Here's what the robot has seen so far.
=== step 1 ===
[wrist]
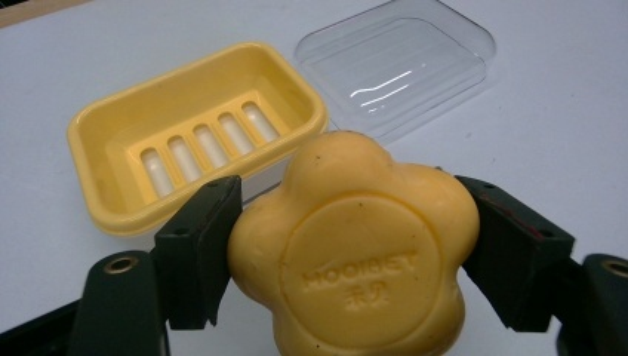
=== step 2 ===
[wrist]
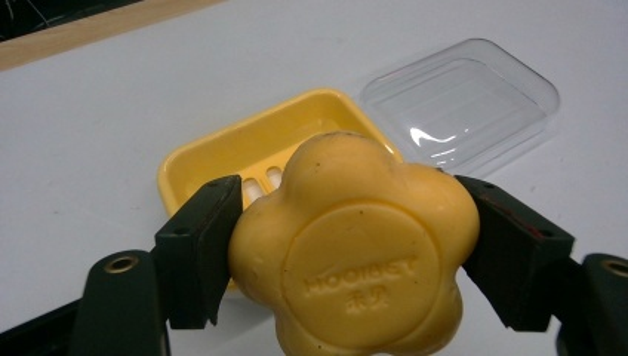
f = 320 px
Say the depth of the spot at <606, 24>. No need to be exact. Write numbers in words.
twelve inches

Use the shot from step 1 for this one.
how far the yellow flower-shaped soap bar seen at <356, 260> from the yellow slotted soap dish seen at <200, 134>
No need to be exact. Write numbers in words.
seven inches

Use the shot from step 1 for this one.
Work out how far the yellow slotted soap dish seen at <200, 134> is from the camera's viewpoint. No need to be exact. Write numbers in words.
eight inches

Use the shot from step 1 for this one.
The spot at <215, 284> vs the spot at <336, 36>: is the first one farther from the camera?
no

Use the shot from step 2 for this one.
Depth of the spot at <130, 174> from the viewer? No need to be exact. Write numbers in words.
nine inches

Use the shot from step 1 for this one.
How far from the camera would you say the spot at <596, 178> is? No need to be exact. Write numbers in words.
seven inches

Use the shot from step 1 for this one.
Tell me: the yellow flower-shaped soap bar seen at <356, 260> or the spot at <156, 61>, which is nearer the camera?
the yellow flower-shaped soap bar seen at <356, 260>

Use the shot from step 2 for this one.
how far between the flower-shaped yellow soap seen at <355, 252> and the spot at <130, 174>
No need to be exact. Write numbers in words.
eight inches

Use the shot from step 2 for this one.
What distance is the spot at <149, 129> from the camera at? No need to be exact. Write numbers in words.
ten inches

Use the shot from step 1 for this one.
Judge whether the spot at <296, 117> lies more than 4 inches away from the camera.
yes

